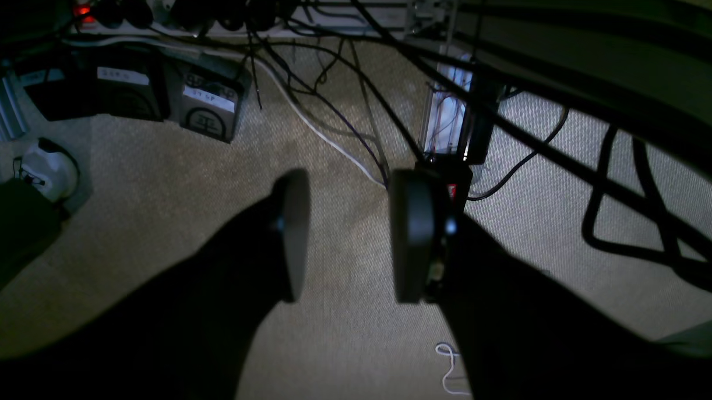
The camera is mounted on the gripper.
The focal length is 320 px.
Q1. Point 21,140 vs point 190,77, which is nearer the lens? Use a full sentence.
A1. Checking point 21,140 against point 190,77, the one with less depth is point 190,77.

Q2. Estimate the distance that separates point 397,393 and point 190,77. Answer in inches. Use a full sentence.
A2. Point 397,393 and point 190,77 are 39.4 in apart.

Q3. What's the depth to point 397,393 (inches)? Use a full sentence.
A3. The picture puts point 397,393 at a depth of 38.0 in.

Q4. Please report the distance between the lens and point 632,259. Answer in inches. Use a full sentence.
A4. The distance from the camera to point 632,259 comes out to 26.8 in.

Q5. Checking: how far is point 551,248 from my camera right now (inches)? Use a full sentence.
A5. Looking through the camera, point 551,248 is about 26.3 in away.

